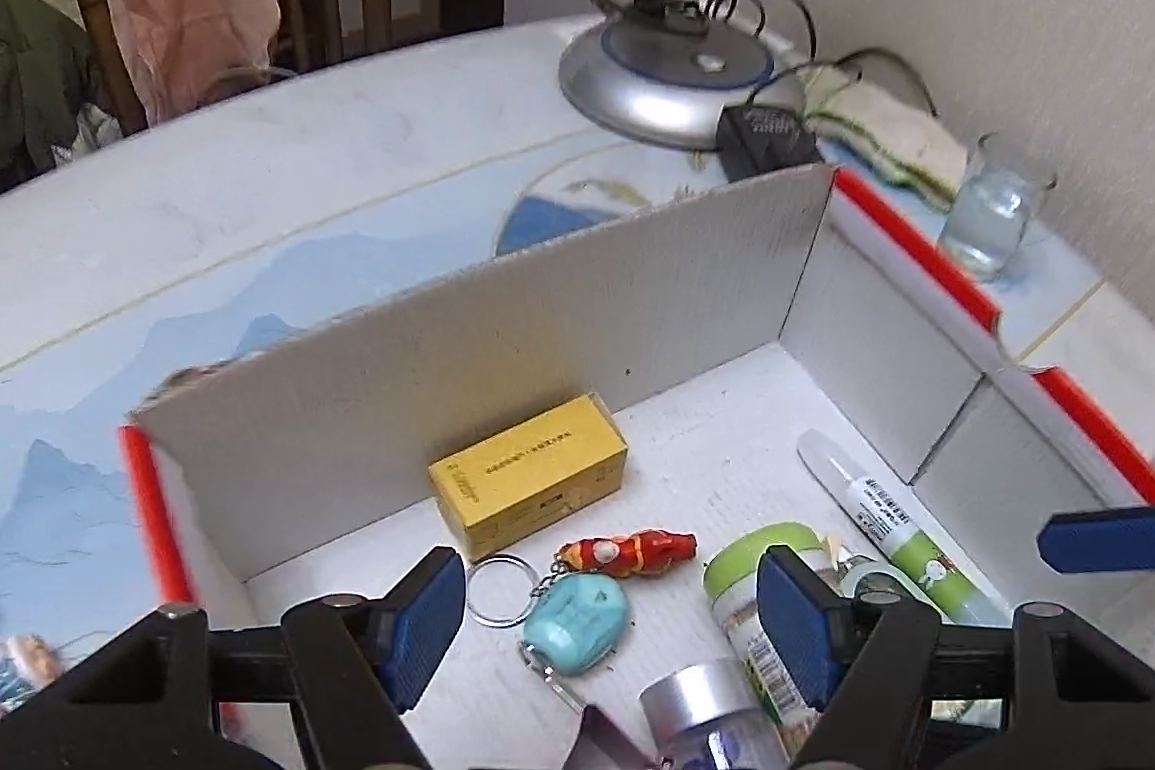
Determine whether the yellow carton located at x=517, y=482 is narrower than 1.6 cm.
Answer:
no
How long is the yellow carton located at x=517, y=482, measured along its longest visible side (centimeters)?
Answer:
Roughly 7.3 cm at its longest.
